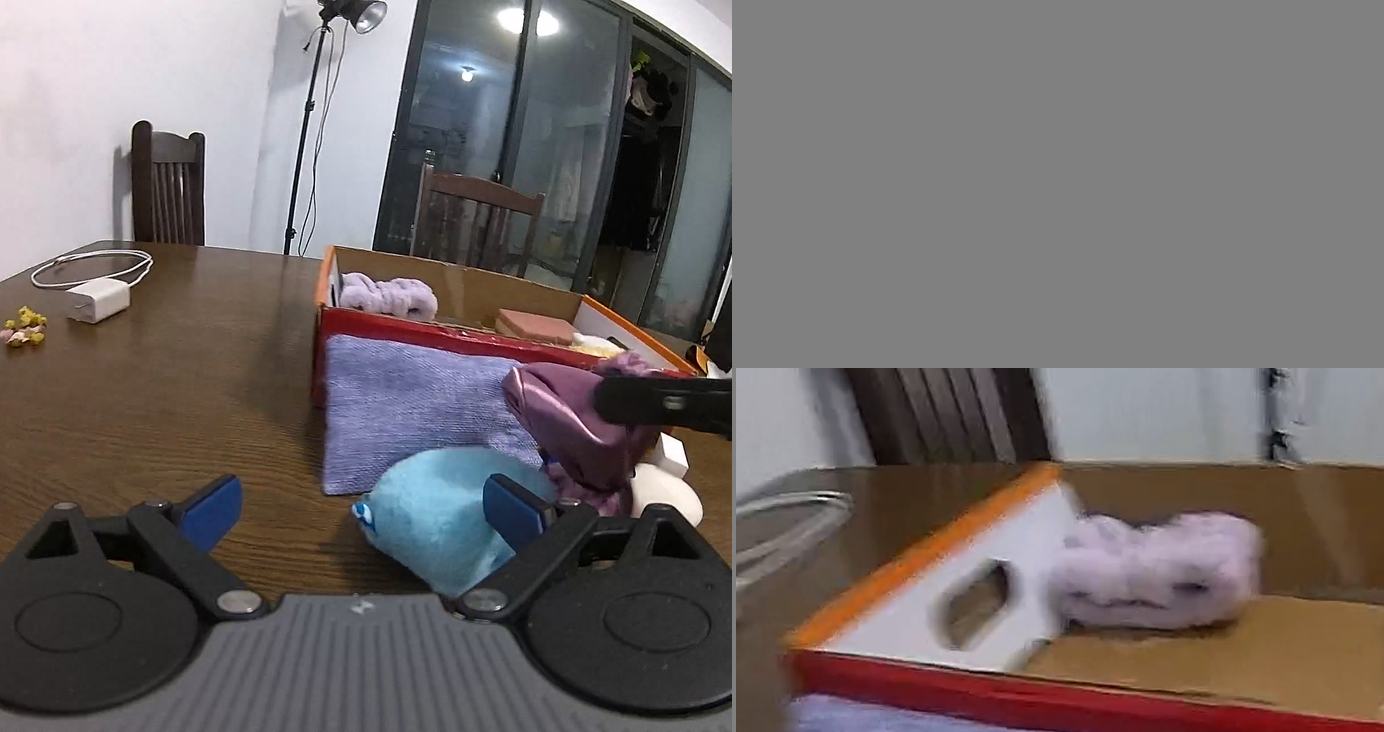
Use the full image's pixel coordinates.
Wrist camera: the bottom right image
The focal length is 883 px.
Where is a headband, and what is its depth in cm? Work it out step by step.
Position in the image: (1160, 564)
Opposite edges: (1046, 571), (1261, 571)
Span in pixels = 1261 − 1046 = 215 px
Actual span ≈ 10.7 cm
Distance from the camera = focal length × actual span ÷ span in pixels = 883 × 10.7 ÷ 215 = 43.9 cm
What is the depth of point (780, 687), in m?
0.453
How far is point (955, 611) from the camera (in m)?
0.390
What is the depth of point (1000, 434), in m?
1.181
